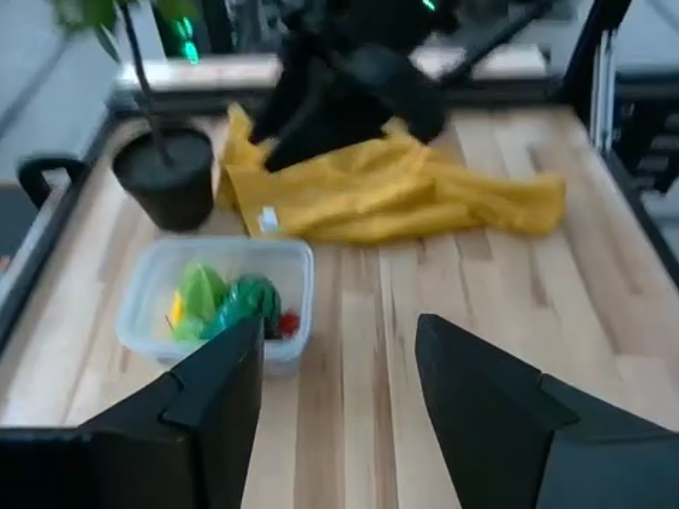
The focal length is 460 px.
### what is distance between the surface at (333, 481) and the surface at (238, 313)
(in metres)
0.170

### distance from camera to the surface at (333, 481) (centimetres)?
38.9

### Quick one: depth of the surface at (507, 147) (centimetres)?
67.1

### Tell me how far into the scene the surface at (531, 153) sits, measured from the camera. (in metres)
0.660

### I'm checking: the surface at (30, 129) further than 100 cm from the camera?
yes

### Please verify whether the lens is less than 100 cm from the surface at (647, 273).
yes

